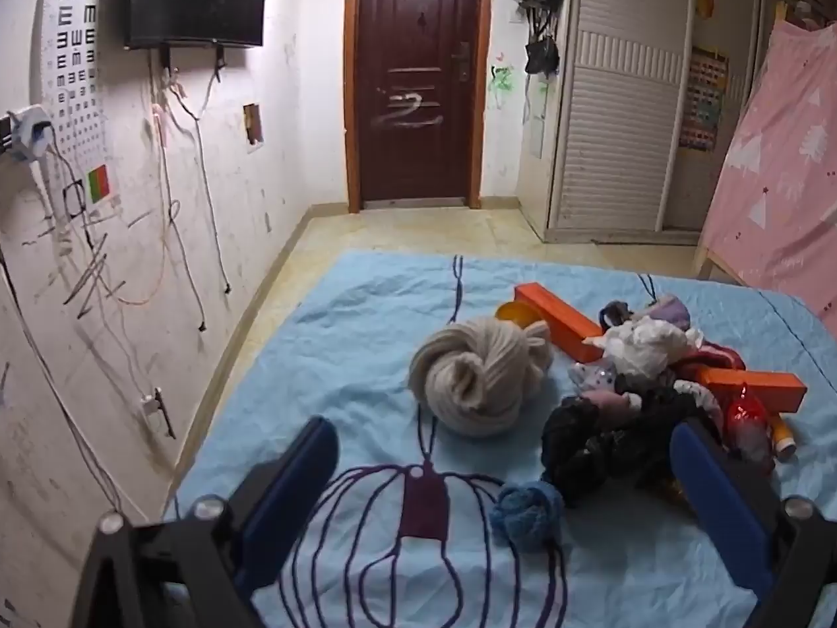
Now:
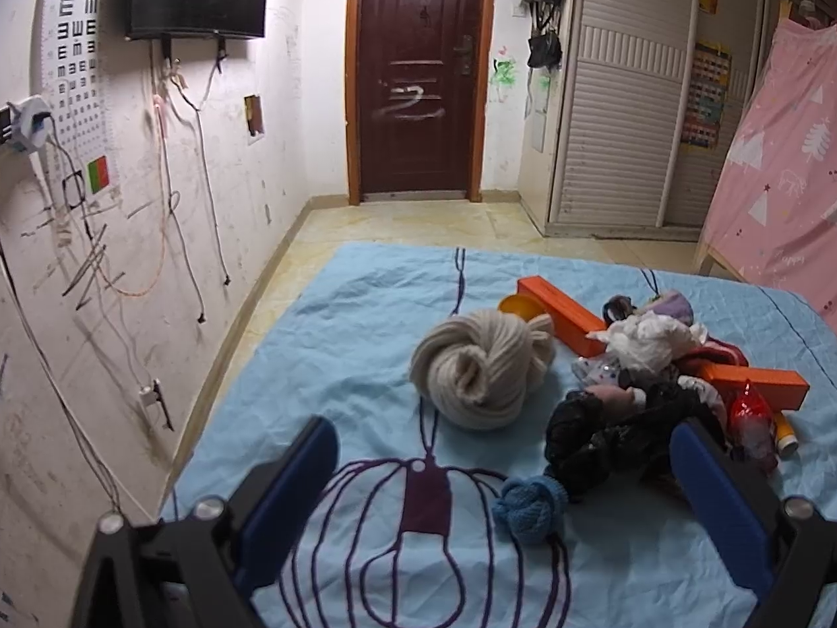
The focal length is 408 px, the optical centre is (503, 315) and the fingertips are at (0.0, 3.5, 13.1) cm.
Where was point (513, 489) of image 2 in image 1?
[509, 494]
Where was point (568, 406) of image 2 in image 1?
[563, 411]
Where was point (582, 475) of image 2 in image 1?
[577, 480]
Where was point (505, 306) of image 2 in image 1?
[502, 313]
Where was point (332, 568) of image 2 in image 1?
[332, 573]
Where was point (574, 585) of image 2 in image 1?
[571, 588]
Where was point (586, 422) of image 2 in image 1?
[580, 427]
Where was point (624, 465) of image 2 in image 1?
[620, 470]
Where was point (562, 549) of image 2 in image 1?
[558, 553]
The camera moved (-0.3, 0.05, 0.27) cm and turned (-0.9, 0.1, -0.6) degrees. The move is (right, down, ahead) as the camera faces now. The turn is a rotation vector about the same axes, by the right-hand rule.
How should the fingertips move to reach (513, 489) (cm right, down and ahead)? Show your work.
Match in image 1: (509, 494)
Lens distortion: small
Corrected for the turn = (509, 494) rotated by (0.9, -0.1, 0.6) degrees = (506, 486)
Parallax in x = 506 - 513 = -7 px, too small to triangulate
Depth by eye ≈ 18.0 cm
Right of the camera ≈ 0.5 cm
Down from the camera ≈ 8.2 cm
From the fingertips = (right, down, depth) - fingertips = (0.5, 8.2, 18.0) - (0.0, 3.5, 13.1) = (0.5, 4.7, 4.9) cm
Between the fingers? no
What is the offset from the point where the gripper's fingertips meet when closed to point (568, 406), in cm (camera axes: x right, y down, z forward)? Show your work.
Match in image 1: (563, 411)
Lens distortion: small
Corrected for the turn = (563, 411) rotated by (0.9, -0.1, 0.6) degrees = (561, 405)
Parallax in x = 561 - 568 = -7 px, too small to triangulate
Depth by eye ≈ 19.3 cm
Right of the camera = (x - centre x) * depth / focal length = (568 - 503) * 19.3 / 408 = 3.1 cm
Down from the camera = (y - centre y) * depth / focal length = (406 - 315) * 19.3 / 408 = 4.3 cm
From the fingertips = (right, down, depth) - fingertips = (3.1, 4.3, 19.3) - (0.0, 3.5, 13.1) = (3.1, 0.8, 6.2) cm
Between the fingers? no
